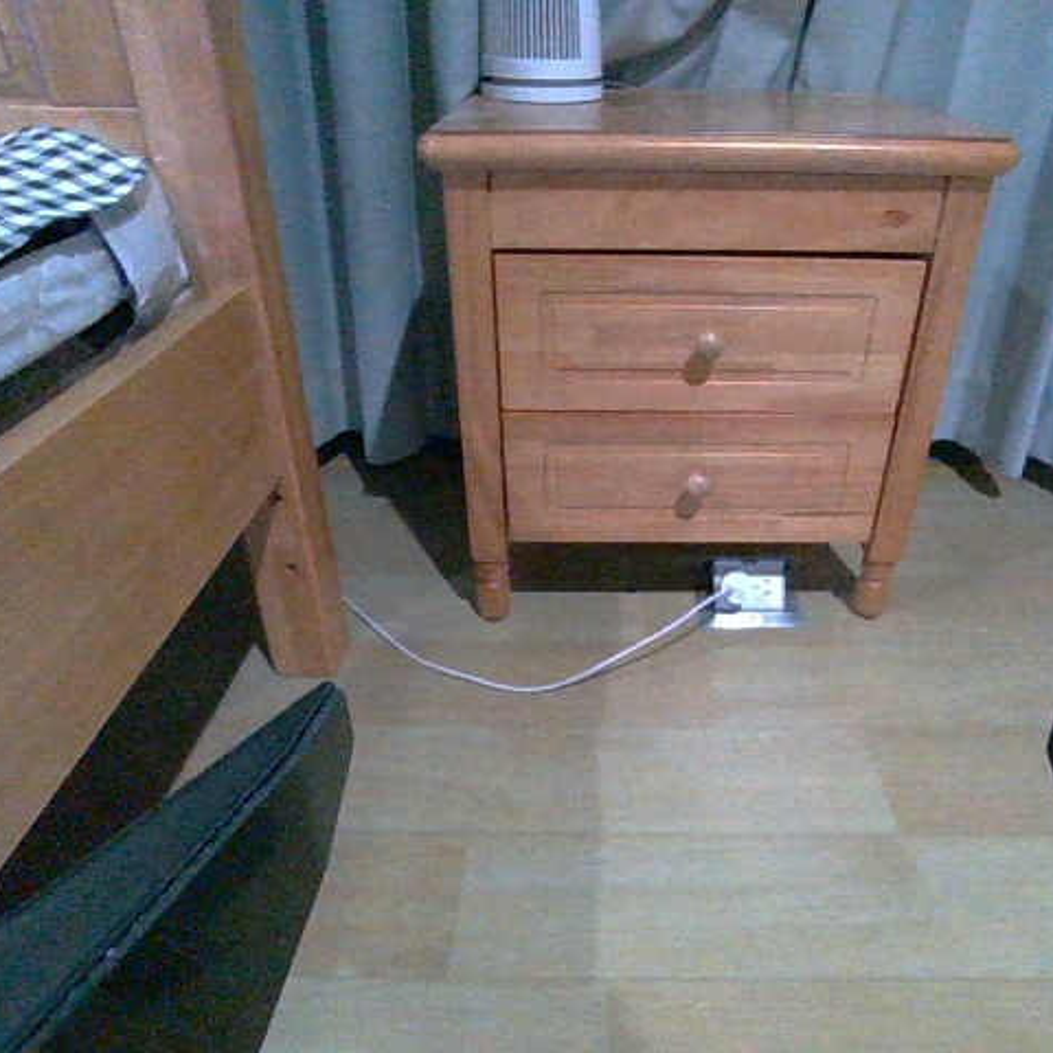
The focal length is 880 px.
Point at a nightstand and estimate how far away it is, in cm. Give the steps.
Location: (709, 284)
Endpoints: (457, 356), (951, 350)
Size in the image = √((951 - 457)² + (356 - 350)²) = 494 px
Real size ≈ 43.8 cm
Distance from the camera = focal length × real size / size in the image = 880 × 43.8 / 494 = 78.0 cm
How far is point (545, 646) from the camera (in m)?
0.919
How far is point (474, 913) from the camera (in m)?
0.648
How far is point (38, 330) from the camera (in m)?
0.467
